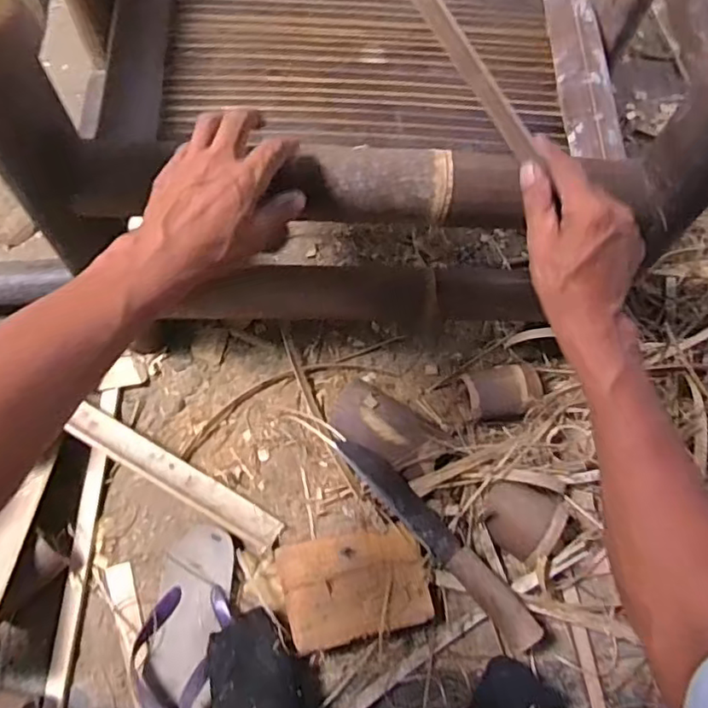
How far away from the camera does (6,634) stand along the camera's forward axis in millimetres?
665

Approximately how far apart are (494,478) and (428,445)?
8.6 cm

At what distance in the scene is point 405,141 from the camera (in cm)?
57.5

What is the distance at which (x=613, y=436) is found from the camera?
43.2cm

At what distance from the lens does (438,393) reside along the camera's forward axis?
2.684 ft

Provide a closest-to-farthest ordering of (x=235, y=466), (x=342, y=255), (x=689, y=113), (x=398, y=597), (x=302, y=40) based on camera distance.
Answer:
(x=689, y=113) → (x=302, y=40) → (x=398, y=597) → (x=235, y=466) → (x=342, y=255)

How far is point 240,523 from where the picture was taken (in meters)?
0.711

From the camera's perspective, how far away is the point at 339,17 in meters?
0.623

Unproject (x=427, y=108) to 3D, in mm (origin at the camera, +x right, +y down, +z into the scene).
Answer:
(71, -238, 585)

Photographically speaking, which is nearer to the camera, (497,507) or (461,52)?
(461,52)

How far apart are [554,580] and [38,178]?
698 mm

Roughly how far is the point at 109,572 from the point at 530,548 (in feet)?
1.595

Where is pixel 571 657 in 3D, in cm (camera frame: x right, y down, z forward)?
(24.8, 34.5, 68.7)

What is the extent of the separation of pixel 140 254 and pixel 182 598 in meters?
0.445

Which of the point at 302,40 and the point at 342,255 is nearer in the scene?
the point at 302,40

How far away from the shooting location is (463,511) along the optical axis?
71.9 centimetres

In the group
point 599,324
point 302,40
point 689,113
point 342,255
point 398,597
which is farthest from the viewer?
point 342,255

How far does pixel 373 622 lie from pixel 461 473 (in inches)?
7.72

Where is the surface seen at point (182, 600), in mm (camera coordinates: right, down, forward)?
(-192, 277, 680)

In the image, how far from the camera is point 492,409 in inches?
30.87

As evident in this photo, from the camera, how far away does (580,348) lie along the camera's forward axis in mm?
443

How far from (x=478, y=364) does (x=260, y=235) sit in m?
0.460

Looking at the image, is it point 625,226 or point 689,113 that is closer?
point 625,226
